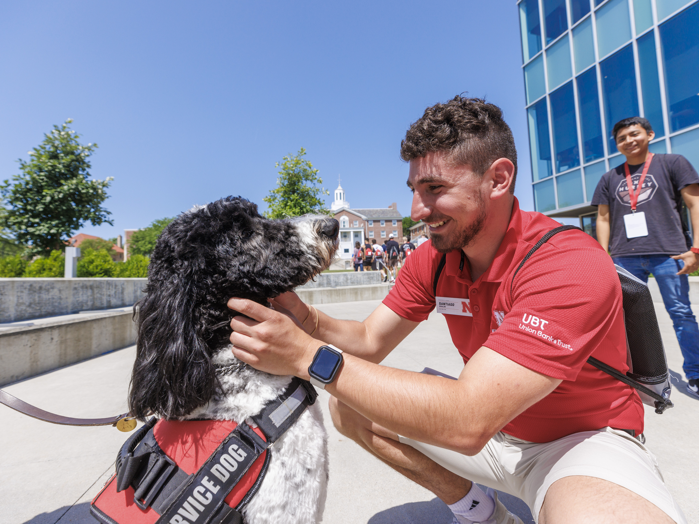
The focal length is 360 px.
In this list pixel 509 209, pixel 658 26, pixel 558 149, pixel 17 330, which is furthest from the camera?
pixel 558 149

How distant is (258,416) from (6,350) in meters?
4.11

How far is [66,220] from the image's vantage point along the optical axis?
14156 mm

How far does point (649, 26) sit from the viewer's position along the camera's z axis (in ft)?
32.9

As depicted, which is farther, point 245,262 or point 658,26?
point 658,26

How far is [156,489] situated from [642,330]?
1.84 metres

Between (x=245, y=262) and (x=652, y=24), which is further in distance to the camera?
(x=652, y=24)

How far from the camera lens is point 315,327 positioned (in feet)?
5.87

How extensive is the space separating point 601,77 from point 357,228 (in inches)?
2513

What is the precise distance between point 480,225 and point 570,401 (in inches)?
30.2

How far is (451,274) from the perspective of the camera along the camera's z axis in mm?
1787

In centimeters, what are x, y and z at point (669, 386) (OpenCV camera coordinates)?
(133, 52, 144)

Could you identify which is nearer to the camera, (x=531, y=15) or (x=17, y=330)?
(x=17, y=330)

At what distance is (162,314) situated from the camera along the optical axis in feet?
3.81

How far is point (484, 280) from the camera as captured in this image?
5.16 feet

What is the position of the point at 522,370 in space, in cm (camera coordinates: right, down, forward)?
(54, 34, 109)

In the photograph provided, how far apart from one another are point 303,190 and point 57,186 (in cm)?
1494

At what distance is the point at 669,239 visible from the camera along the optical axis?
9.18 ft

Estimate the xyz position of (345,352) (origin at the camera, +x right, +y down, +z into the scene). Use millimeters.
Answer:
(-19, 475, 1884)

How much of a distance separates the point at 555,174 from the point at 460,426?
14884mm

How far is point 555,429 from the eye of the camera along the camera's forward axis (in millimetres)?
1354

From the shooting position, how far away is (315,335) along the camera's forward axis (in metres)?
1.83

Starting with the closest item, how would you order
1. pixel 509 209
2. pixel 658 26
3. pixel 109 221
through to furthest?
pixel 509 209 < pixel 658 26 < pixel 109 221
